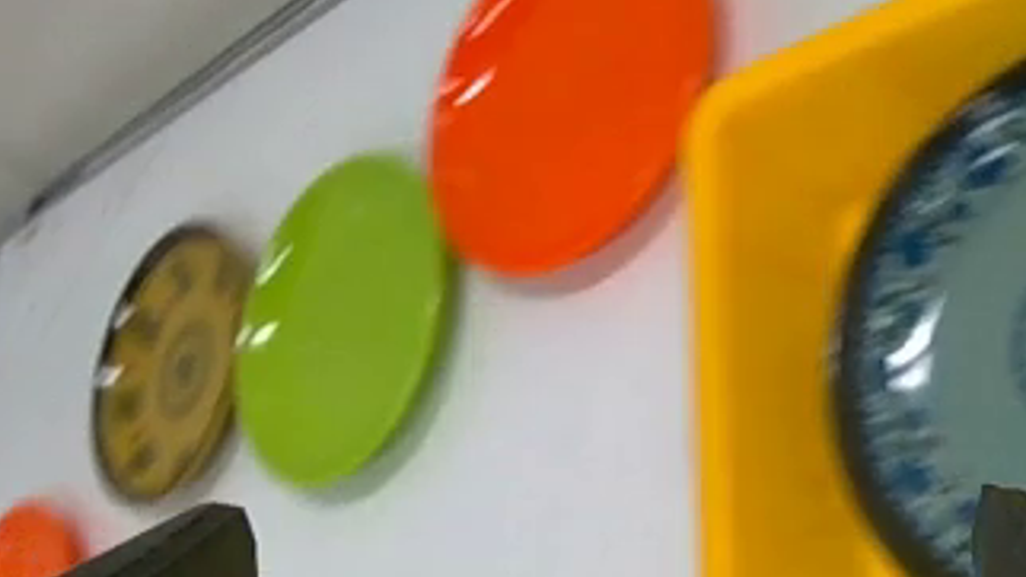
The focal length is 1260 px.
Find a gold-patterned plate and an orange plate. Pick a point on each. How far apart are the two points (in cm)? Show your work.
Gold-patterned plate: pixel (164, 361), depth ≈ 67.4 cm
Orange plate: pixel (581, 52), depth ≈ 48.8 cm
Difference in the image plane ≈ 26.4 cm
Depth difference = 67.4 − 48.8 = 18.6 cm
Straight-line distance = √(difference in the image plane² + depth difference²) = √(26.4² + 18.6²) = 32.3 cm
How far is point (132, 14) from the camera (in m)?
0.70
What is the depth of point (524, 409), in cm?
47.5
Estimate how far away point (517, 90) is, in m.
0.51
